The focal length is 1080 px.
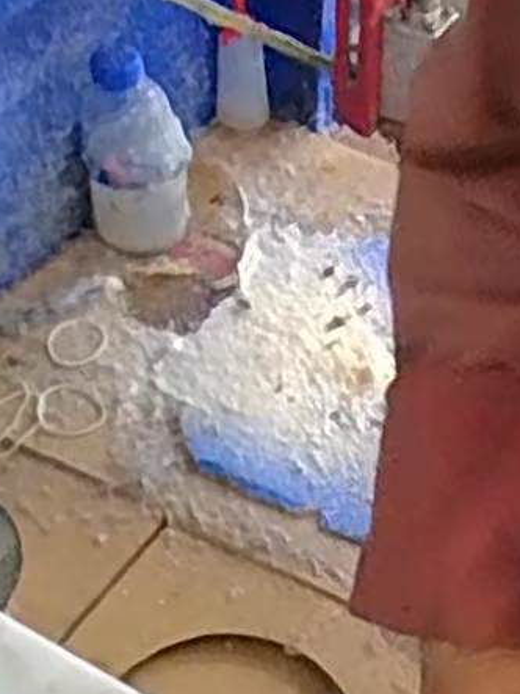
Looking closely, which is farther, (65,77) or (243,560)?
(65,77)

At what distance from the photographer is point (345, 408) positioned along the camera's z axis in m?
0.815

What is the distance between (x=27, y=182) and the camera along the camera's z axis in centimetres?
89.1

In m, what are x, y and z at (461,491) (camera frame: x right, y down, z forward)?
(0.063, 0.045, 0.334)

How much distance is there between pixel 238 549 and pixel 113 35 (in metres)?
0.445

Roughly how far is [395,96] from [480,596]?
400mm

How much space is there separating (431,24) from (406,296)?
0.914 feet

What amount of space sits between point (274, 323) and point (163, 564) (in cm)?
23.5

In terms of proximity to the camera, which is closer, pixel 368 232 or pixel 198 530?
pixel 198 530

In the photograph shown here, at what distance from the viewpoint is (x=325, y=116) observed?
1083 mm

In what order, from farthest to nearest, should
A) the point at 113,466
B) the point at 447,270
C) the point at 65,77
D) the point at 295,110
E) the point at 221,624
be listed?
the point at 295,110, the point at 65,77, the point at 113,466, the point at 221,624, the point at 447,270

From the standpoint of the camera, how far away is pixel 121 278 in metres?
0.922

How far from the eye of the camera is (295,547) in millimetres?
730

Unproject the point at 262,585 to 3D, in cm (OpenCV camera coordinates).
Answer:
(0.2, 15.4, 70.9)

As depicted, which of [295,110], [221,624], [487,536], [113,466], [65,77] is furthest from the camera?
[295,110]

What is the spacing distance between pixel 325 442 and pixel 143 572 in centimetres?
16.4

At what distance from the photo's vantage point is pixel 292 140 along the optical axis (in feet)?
3.528

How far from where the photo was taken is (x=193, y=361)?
2.806 ft

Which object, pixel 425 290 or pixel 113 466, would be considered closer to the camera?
pixel 425 290

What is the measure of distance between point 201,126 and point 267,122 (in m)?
0.070

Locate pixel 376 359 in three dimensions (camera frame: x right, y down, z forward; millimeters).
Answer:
(92, 10, 849)

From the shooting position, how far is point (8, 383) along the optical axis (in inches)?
33.01

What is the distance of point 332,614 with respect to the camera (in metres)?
0.689
